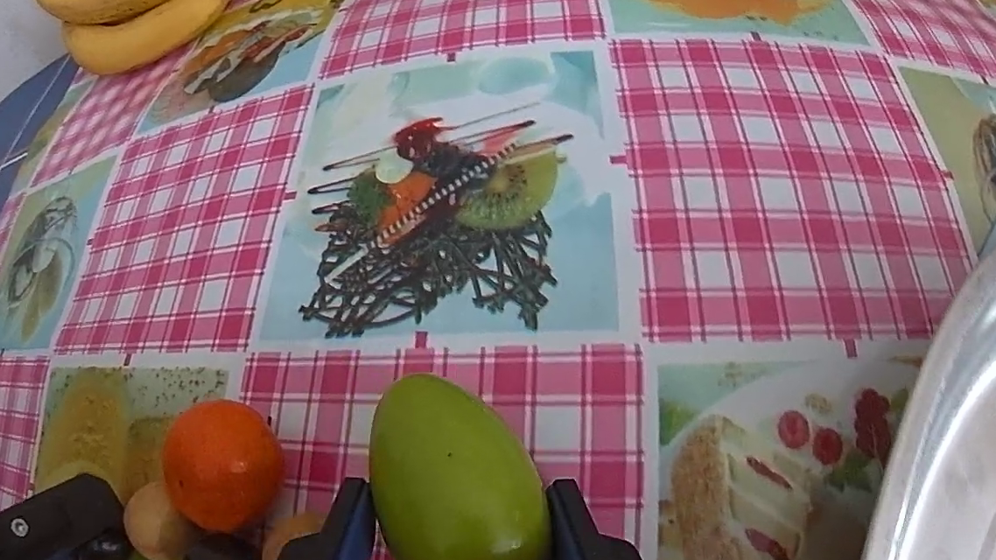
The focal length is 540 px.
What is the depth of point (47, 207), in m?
0.256
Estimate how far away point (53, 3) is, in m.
0.241
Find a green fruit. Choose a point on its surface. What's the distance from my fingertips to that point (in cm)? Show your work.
Where the fingertips would meet: at (457, 498), depth: about 12.9 cm
Green fruit: at (461, 496), depth: about 9.8 cm
Forward = object depth - fingertip depth = 9.8 - 12.9 = -3.1 cm
Right of the fingertips: about 0.1 cm
Down from the fingertips: about -0.9 cm
Distance = sqrt(forward^2 + right^2 + down^2) = sqrt((-3.1)^2 + 0.1^2 + (-0.9)^2) = 3.2 cm
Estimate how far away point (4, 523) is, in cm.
10.0
